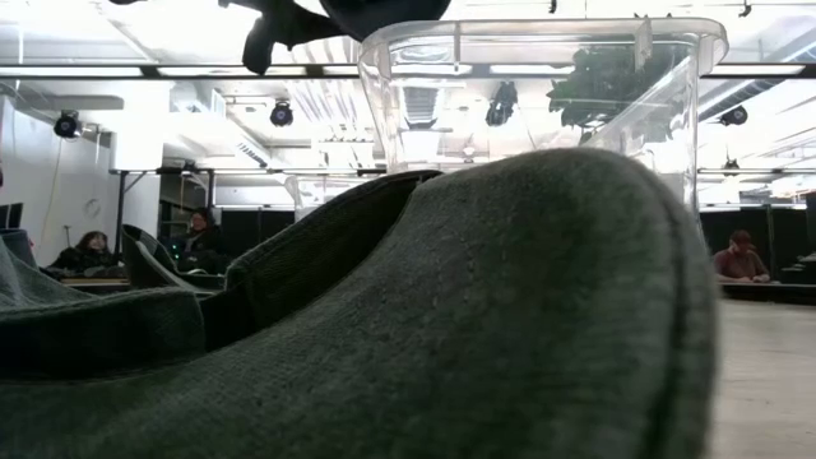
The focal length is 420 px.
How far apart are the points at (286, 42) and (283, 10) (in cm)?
3.3
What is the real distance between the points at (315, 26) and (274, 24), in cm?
4.6
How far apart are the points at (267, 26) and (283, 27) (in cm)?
2.5
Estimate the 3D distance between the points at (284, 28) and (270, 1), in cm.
3.8
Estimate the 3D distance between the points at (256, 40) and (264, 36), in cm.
1.8
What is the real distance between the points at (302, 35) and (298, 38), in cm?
0.6
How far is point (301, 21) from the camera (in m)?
0.46
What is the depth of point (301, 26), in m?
0.46
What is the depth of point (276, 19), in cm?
44.3
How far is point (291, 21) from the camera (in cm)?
45.6
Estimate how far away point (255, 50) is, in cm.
46.2
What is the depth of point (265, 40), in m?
0.47
